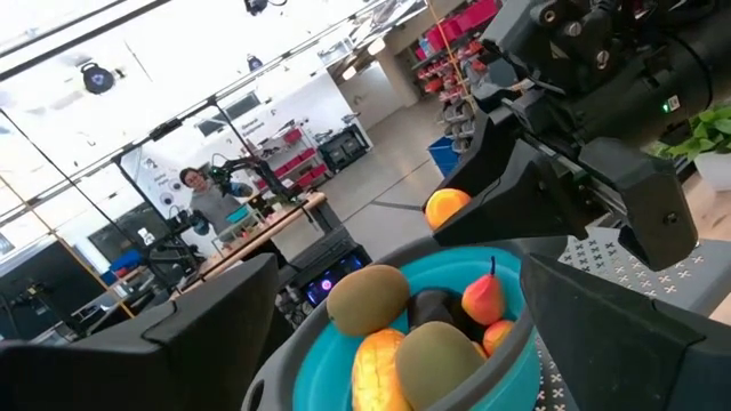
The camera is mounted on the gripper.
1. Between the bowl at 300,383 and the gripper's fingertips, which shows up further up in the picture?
the gripper's fingertips
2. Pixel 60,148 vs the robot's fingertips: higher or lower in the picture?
higher
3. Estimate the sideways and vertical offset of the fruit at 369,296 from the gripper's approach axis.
0.4 in left, 4.3 in down
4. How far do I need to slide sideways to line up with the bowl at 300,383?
2.4 in left
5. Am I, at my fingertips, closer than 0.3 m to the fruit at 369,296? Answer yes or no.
yes
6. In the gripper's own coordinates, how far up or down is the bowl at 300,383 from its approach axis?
6.4 in down
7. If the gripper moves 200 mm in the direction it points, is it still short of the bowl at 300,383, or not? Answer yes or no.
no
